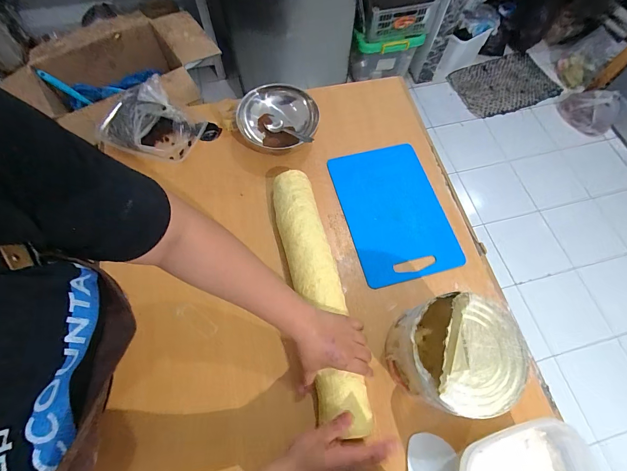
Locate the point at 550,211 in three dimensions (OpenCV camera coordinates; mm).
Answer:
(1113, -110, 1431)

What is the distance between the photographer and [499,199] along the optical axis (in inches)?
57.53

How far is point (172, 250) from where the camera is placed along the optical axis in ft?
1.162

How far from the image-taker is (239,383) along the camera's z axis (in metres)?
0.493

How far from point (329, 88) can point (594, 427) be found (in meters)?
1.463

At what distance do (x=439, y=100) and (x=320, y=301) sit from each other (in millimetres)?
1584

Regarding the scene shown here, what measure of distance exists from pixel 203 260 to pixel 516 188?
157.6cm

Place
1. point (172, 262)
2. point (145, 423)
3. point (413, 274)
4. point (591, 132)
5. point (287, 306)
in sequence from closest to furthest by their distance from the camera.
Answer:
point (172, 262) → point (287, 306) → point (145, 423) → point (413, 274) → point (591, 132)

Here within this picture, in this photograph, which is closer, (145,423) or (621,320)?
(145,423)

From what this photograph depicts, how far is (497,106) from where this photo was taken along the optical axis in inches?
64.83

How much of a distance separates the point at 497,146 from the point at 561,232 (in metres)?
0.504

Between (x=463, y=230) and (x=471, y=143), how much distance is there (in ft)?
3.856

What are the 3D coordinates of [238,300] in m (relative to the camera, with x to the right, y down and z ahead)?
(-0.098, 0.085, 0.397)

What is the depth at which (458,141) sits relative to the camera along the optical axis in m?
1.572

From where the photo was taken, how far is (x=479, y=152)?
5.041 ft

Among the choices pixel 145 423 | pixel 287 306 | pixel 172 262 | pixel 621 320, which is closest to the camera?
pixel 172 262

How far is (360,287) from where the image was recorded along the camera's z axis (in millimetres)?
563

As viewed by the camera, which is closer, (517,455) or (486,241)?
(517,455)

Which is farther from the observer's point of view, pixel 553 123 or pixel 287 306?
pixel 553 123

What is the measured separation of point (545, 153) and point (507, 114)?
28.3 cm

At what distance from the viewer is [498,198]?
1.461m

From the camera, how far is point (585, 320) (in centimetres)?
124.9

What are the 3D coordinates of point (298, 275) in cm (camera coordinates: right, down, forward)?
(-2.6, 6.8, 51.8)
